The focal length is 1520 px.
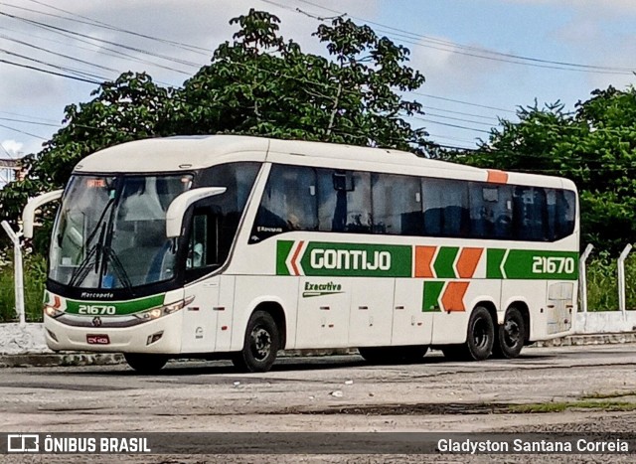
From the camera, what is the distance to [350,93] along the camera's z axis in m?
43.8

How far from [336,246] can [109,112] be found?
2078 centimetres

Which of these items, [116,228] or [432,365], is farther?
[432,365]

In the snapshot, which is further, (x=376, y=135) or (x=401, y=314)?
(x=376, y=135)

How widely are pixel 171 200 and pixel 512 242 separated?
852cm

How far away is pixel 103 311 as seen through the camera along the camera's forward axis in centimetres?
1989

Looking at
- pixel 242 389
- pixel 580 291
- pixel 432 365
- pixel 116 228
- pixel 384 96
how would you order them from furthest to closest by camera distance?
pixel 384 96 > pixel 580 291 > pixel 432 365 > pixel 116 228 > pixel 242 389

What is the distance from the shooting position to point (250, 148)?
21109mm

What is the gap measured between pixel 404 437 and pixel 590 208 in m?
46.0

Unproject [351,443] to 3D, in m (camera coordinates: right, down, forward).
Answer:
(0.24, 1.53, 11.02)

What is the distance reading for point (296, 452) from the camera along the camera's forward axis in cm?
1047

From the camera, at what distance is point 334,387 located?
17.2 meters

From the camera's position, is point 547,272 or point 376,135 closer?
point 547,272

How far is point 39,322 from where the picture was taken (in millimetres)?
25844

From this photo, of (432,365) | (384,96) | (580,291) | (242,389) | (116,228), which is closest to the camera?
(242,389)

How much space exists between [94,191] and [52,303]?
1.62m

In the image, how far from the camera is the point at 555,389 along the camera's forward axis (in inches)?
660

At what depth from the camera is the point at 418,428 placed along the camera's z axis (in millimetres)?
12117

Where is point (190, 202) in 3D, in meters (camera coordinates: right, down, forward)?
(-1.67, -0.39, 19.86)

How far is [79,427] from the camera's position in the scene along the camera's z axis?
1197 centimetres

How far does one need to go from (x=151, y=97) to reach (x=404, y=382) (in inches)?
1033

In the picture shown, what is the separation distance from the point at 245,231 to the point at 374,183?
11.3ft

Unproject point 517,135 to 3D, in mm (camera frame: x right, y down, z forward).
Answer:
(8102, -3920, 61906)
